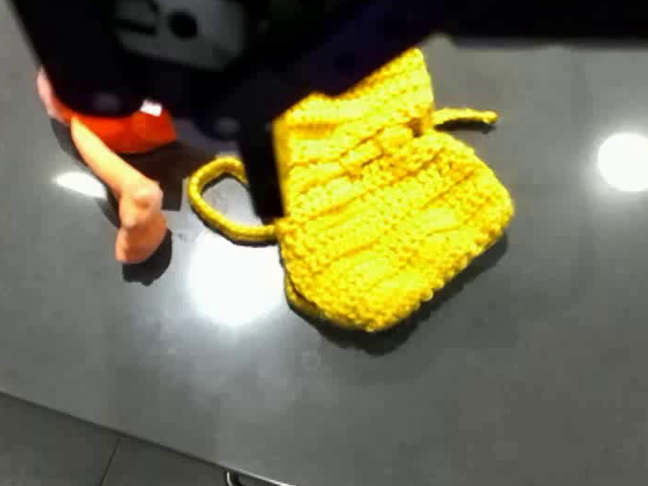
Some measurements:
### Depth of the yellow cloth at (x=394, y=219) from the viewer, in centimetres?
38.0 cm

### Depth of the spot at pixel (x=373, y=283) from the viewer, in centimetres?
37.1 cm

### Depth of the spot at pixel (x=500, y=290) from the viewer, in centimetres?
40.5 cm

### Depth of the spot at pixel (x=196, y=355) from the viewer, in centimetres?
37.6 cm

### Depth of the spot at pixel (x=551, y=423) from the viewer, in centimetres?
38.6 cm

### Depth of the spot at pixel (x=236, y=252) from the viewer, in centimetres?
39.4 cm

